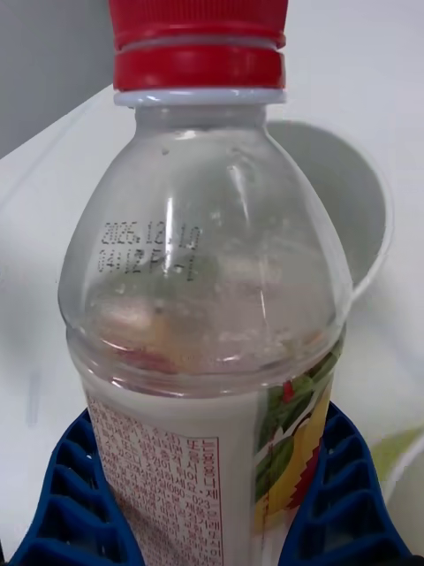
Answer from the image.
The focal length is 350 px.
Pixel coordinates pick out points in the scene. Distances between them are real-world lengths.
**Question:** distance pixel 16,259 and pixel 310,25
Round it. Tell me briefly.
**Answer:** Roughly 71cm.

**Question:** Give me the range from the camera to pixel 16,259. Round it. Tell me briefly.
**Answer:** About 64cm from the camera.

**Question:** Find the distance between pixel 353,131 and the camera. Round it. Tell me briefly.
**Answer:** It's roughly 55cm from the lens.

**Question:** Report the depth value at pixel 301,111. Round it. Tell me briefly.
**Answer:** I'd estimate 59cm.

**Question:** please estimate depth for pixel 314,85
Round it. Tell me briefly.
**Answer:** About 60cm.

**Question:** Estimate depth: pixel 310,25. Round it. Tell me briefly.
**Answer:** Maybe 65cm.

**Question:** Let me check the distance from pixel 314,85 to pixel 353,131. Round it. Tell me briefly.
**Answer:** About 12cm apart.

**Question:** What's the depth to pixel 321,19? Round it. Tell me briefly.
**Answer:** About 65cm from the camera.

